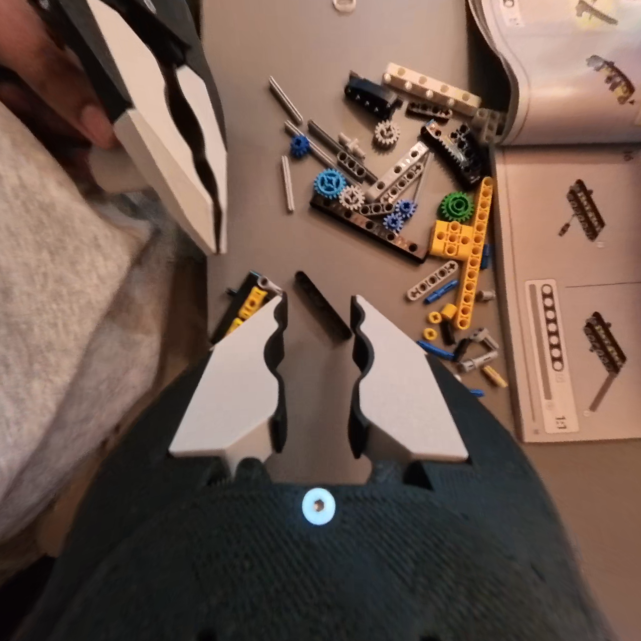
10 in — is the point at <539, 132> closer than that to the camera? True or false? True.
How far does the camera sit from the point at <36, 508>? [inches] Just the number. 7
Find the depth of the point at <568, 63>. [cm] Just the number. 16
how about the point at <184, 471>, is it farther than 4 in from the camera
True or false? False.
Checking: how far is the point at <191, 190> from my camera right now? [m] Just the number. 0.13
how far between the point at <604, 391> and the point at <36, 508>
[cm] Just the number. 36
